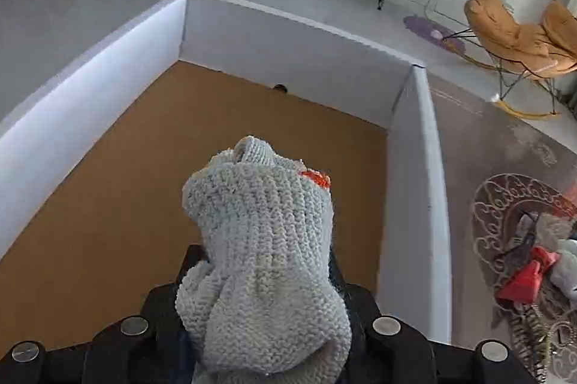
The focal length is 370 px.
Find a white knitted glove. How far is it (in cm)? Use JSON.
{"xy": [263, 316], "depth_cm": 8.1}
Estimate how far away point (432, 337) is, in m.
0.168
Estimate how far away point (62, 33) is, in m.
1.509
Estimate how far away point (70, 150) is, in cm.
31.0
